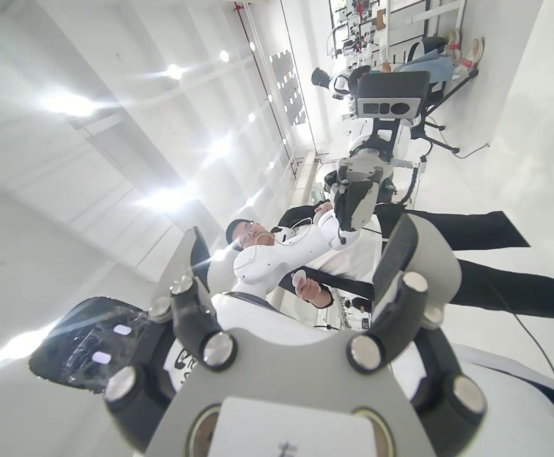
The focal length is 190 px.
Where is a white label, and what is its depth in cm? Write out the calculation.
Pixel: (251, 427)
Edges: (216, 427), (372, 427)
Size in the image = 372 - 216 = 156 px
Real size ~ 3.7 cm
Distance = focal length * real size / size in the image = 190 * 3.7 / 156 = 4.5 cm
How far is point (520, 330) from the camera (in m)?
1.141
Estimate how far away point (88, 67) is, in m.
3.152
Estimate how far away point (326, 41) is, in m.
5.094
